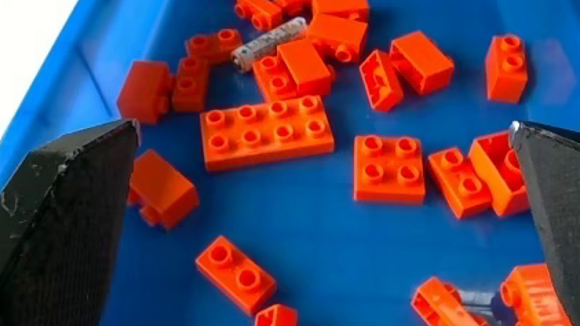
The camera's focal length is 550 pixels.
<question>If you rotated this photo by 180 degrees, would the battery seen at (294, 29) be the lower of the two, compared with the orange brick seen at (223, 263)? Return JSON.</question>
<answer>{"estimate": "yes"}</answer>
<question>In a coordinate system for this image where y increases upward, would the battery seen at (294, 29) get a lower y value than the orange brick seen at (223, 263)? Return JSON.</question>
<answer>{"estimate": "no"}</answer>
